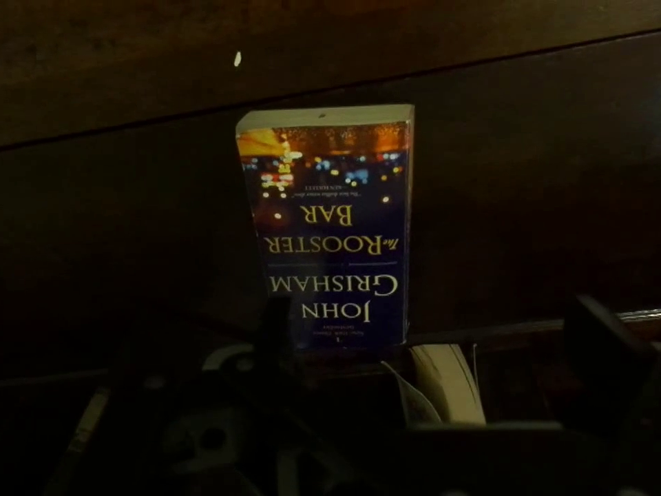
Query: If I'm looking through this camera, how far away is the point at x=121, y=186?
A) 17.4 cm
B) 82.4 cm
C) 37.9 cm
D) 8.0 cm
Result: C
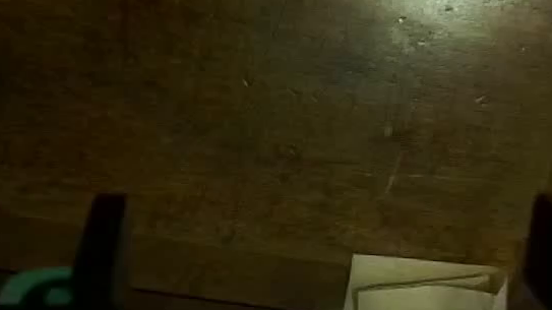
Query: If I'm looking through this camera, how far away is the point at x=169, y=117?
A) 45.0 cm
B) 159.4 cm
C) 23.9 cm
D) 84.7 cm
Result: A
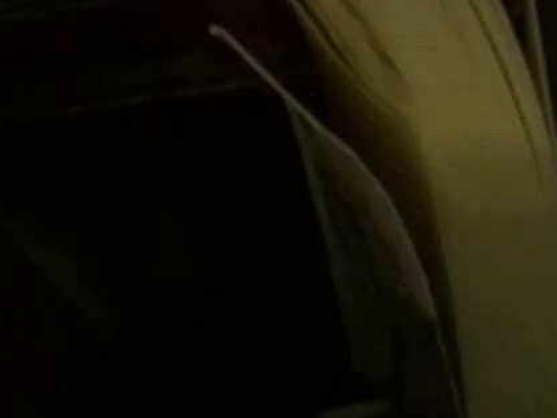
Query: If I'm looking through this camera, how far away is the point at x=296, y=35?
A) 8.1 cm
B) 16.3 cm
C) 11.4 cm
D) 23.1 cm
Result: D
